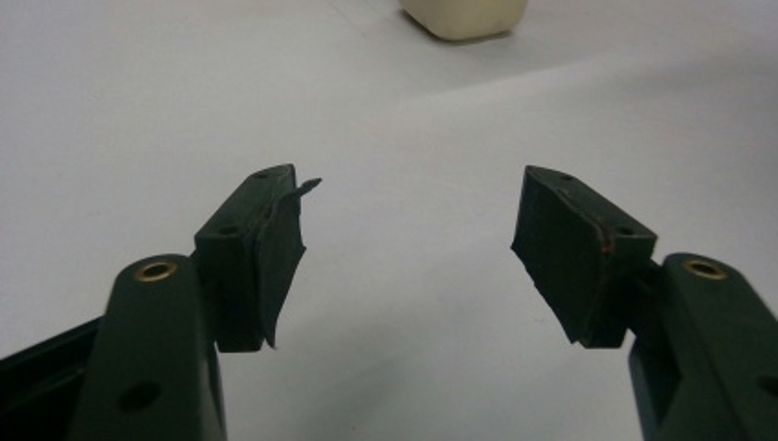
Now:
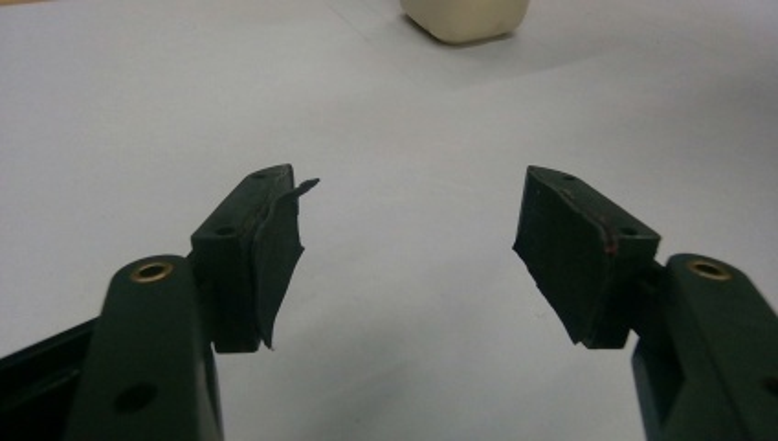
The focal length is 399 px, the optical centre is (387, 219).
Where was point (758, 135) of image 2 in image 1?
[754, 135]
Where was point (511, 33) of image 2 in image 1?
[509, 32]
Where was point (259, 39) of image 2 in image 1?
[256, 35]
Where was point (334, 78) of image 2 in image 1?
[332, 75]
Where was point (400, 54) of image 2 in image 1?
[398, 51]
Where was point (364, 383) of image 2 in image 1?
[362, 384]
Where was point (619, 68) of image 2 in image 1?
[617, 68]
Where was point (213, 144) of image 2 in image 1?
[209, 141]
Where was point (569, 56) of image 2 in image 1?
[567, 54]
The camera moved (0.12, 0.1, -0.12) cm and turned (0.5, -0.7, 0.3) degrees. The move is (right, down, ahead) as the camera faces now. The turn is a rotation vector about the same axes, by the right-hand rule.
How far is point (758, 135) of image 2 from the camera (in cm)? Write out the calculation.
Match in image 1: (754, 135)
Lens distortion: small
Corrected for the turn = (754, 135) rotated by (-0.5, 0.7, -0.3) degrees = (762, 136)
Parallax in x = 762 − 758 = 4 px, too small to triangulate
Estimated depth ≈ 23.2 cm
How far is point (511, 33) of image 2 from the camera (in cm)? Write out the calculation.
Match in image 1: (509, 32)
Lens distortion: small
Corrected for the turn = (509, 32) rotated by (-0.5, 0.7, -0.3) degrees = (513, 35)
Parallax in x = 513 − 511 = 2 px, too small to triangulate
Estimated depth ≈ 30.8 cm
